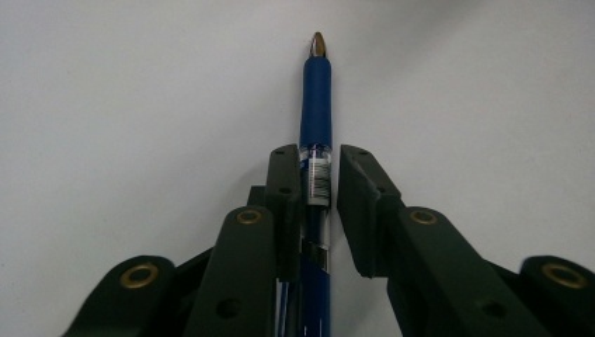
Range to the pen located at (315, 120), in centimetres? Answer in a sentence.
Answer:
The picture puts the pen located at (315, 120) at a depth of 10.1 cm.
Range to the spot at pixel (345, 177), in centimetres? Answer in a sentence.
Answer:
The picture puts the spot at pixel (345, 177) at a depth of 9.2 cm.
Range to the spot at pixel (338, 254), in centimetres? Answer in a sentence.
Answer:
The picture puts the spot at pixel (338, 254) at a depth of 10.2 cm.
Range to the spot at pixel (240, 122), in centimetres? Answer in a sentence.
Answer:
The picture puts the spot at pixel (240, 122) at a depth of 12.1 cm.
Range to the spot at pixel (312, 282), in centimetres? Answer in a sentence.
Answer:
The picture puts the spot at pixel (312, 282) at a depth of 8.5 cm.
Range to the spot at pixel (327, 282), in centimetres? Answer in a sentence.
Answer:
The picture puts the spot at pixel (327, 282) at a depth of 8.6 cm.
